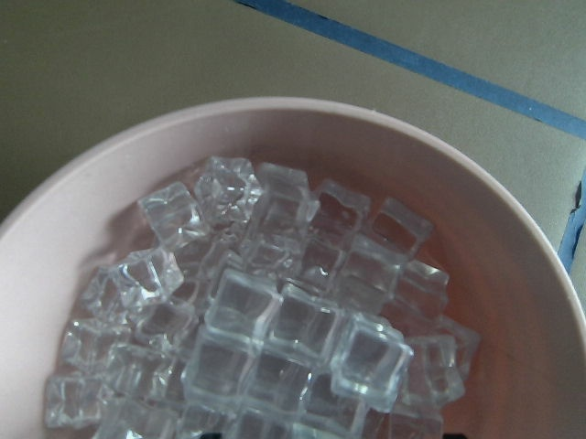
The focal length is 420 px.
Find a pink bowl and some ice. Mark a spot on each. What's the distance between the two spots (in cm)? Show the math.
Pink bowl: at (511, 292), depth ≈ 15.4 cm
Ice: at (171, 210), depth ≈ 16.2 cm
Difference across the image ≈ 13.0 cm
Depth difference = 16.2 - 15.4 = 0.8 cm
Straight-line distance = sqrt(difference across the image^2 + depth difference^2) = sqrt(13.0^2 + 0.8^2) = 13.0 cm
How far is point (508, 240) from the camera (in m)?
0.14
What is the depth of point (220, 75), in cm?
21.6
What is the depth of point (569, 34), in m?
0.23
